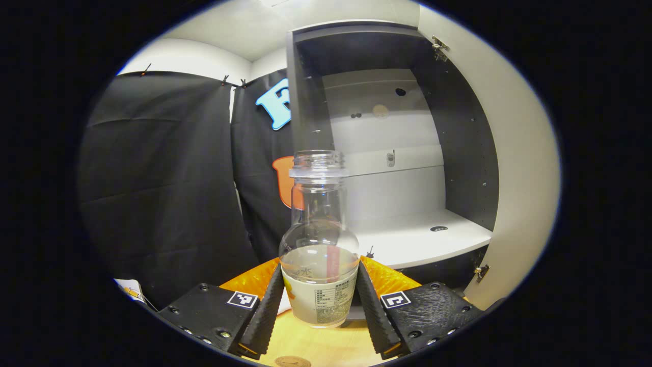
the open cabinet at (392, 153) depth value: 46 cm
depth of pixel (340, 115): 49 cm
pixel (211, 135) vs pixel (378, 78) depth delta: 25 cm
